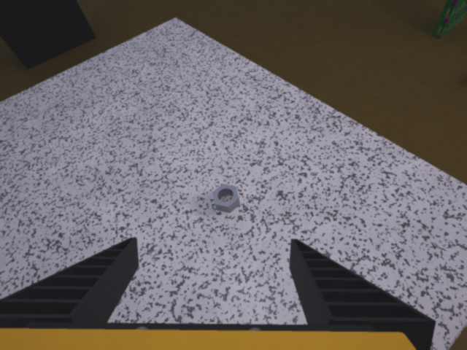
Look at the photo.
Question: Work out whether, in its camera frame, the gripper shifts up or down to point straight at the surface at [213, 110].
1) down
2) up
Answer: 2

Question: Compare the nut and the surface at [18, 235]: which is nearer the fingertips?
1) the surface at [18, 235]
2) the nut
Answer: 2

Question: how much do we translate the arm in the plane at right angles to the fingers to target the surface at [147, 318]
1) 8 cm to the left / 15 cm up
2) 8 cm to the right / 15 cm down
3) 8 cm to the right / 15 cm up
4) 8 cm to the left / 15 cm down
Answer: 4

Question: is the surface at [213, 110] on the gripper's right side
1) No
2) Yes
Answer: 1

Question: Does the TCP fall short of the surface at [213, 110] after 15 cm along its heading?
1) Yes
2) No
Answer: 1

